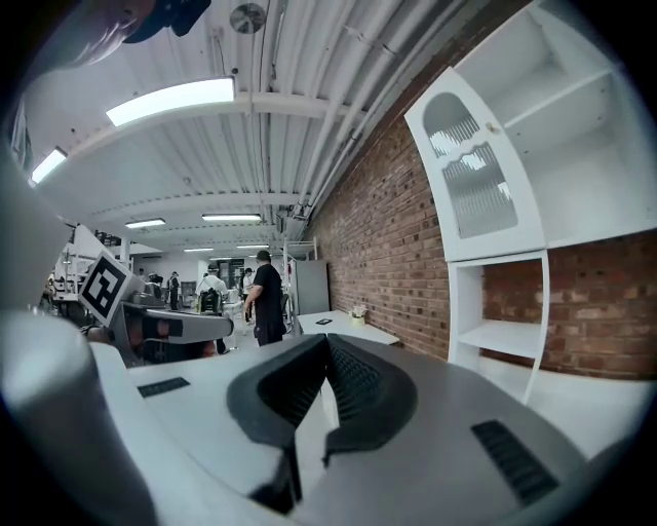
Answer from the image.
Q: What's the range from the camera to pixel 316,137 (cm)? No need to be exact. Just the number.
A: 161
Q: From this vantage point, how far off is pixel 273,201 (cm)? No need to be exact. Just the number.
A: 285
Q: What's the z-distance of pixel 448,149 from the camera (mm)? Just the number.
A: 364
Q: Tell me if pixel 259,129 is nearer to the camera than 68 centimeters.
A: no
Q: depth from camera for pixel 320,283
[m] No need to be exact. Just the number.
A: 2.37
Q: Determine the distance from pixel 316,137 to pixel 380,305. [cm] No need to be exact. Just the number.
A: 202
